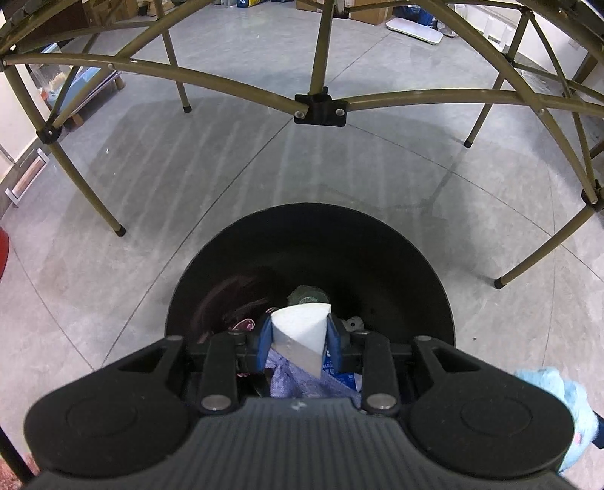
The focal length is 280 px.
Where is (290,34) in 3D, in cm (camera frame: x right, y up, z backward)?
(-4.5, 98.6, -100.5)

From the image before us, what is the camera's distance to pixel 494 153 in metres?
0.678

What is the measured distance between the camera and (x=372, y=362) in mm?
81

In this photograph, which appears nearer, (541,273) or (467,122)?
(541,273)

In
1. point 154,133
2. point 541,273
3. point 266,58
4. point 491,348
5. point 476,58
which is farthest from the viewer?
point 476,58

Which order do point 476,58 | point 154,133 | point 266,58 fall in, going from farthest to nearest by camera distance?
point 476,58, point 266,58, point 154,133

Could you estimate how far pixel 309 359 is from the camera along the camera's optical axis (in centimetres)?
12.8

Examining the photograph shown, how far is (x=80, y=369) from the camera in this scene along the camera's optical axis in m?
0.404

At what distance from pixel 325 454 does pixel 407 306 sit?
230 mm

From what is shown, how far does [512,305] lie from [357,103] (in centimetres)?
53.6

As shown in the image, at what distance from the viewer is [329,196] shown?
0.581 meters

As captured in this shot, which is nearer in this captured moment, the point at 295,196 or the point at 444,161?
the point at 295,196

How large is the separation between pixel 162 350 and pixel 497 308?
0.606 meters

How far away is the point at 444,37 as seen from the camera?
1154 mm

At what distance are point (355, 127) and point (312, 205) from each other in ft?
1.809

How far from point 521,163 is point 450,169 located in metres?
0.347

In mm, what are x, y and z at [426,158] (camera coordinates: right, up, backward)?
(322, 239, -645)

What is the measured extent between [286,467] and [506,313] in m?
0.619

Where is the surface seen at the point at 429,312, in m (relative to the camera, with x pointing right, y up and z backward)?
(0.110, -0.052, -0.219)

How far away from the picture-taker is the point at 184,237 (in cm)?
53.6

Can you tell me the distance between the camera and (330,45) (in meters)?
0.945

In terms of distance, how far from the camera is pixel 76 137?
70.9 cm

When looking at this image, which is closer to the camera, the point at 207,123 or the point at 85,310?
the point at 85,310
